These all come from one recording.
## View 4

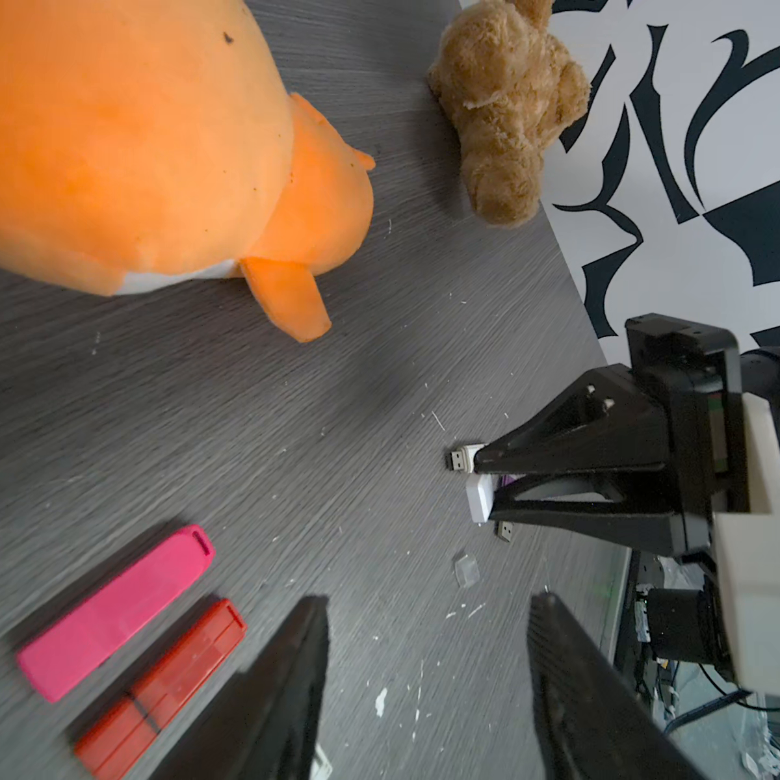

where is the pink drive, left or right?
left
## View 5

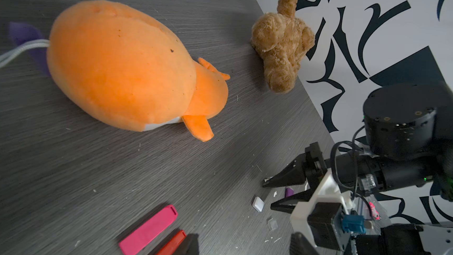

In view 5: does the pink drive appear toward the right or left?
left
